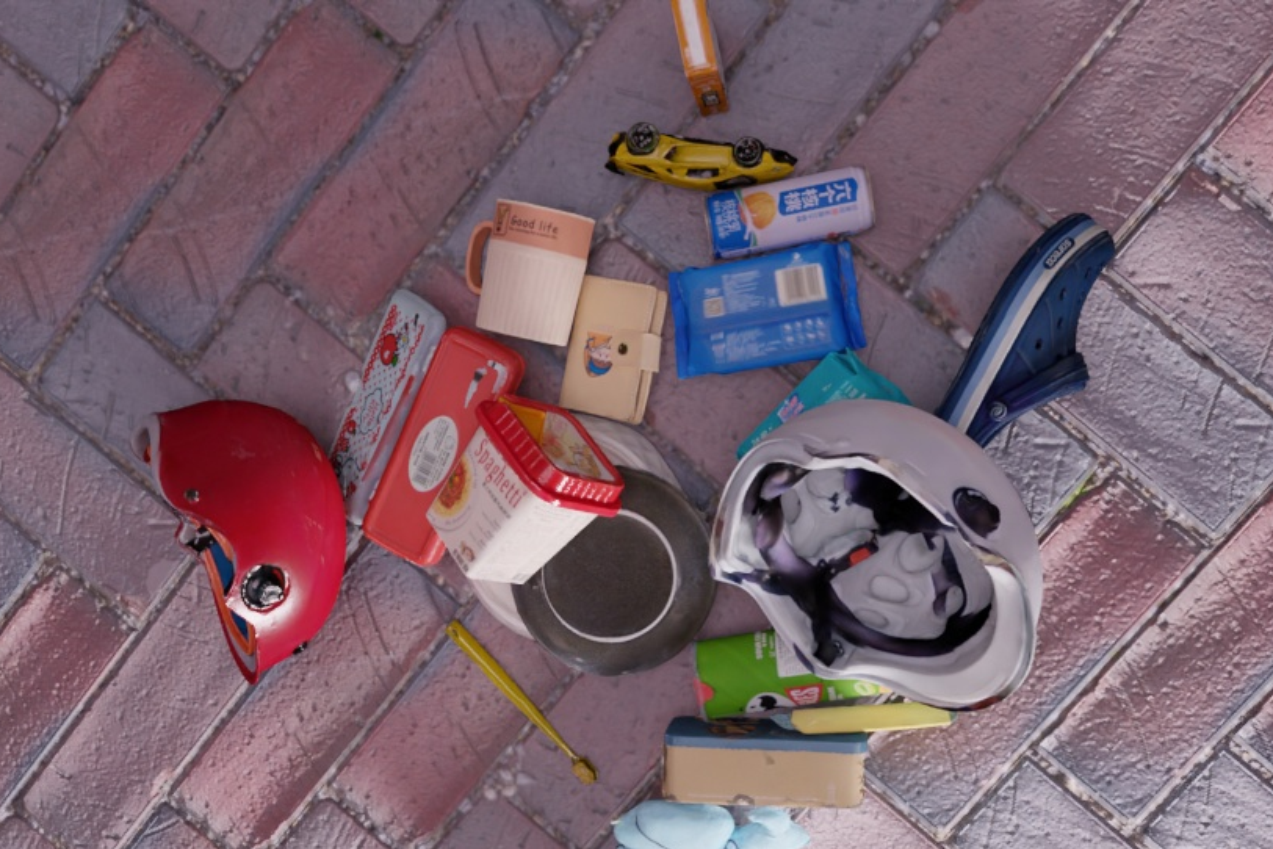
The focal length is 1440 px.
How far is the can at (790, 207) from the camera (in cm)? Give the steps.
Endpoints: (708, 228), (872, 195)
Actual size ≈ 13.6 cm
Apparent size = √((872 - 708)² + (228 - 195)²) = 167 px
Depth = focal length × actual size / apparent size = 1440 × 13.6 / 167 = 117.3 cm
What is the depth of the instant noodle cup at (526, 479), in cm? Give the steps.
Endpoints: (442, 540), (587, 431)
Actual size ≈ 14.5 cm
Apparent size = √((587 - 442)² + (540 - 431)²) = 181 px
Depth = focal length × actual size / apparent size = 1440 × 14.5 / 181 = 115.4 cm
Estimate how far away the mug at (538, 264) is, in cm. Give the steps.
Endpoints: (542, 205), (513, 338)
Actual size ≈ 11.3 cm
Apparent size = √((542 - 513)² + (338 - 205)²) = 136 px
Depth = focal length × actual size / apparent size = 1440 × 11.3 / 136 = 119.6 cm
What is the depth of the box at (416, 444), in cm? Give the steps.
Endpoints: (463, 327), (369, 540)
Actual size ≈ 19.7 cm
Apparent size = √((463 - 369)² + (540 - 327)²) = 233 px
Depth = focal length × actual size / apparent size = 1440 × 19.7 / 233 = 121.8 cm
